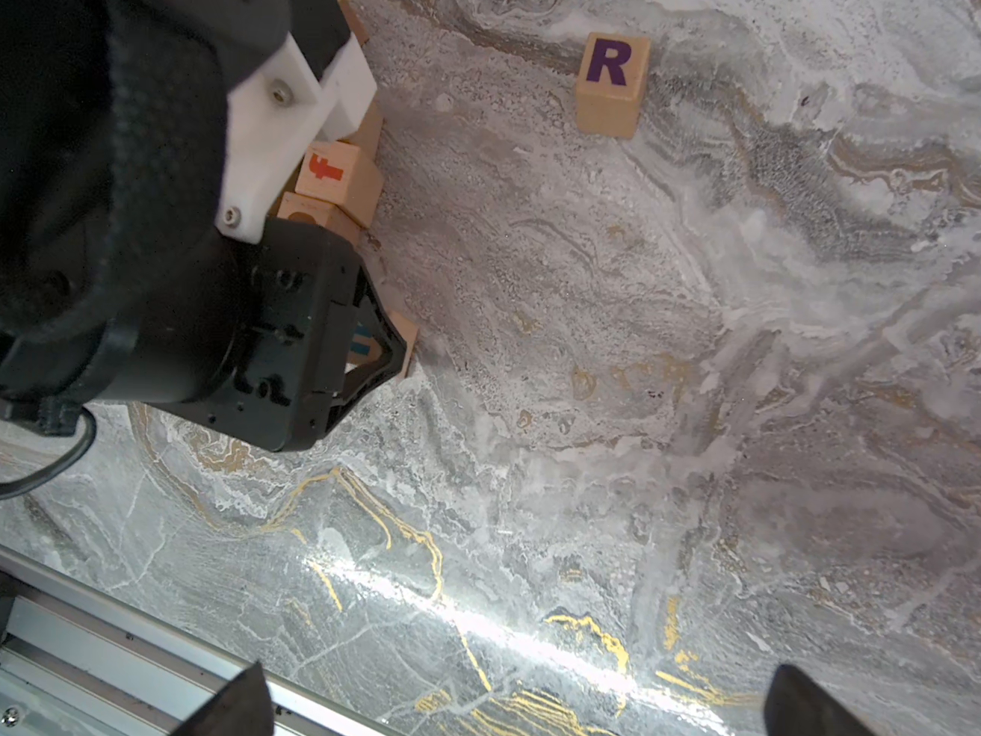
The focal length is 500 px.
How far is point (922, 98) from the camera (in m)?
0.24
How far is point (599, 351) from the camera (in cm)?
25.5
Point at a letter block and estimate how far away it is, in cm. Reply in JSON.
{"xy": [612, 80], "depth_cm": 23.4}
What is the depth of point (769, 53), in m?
0.25
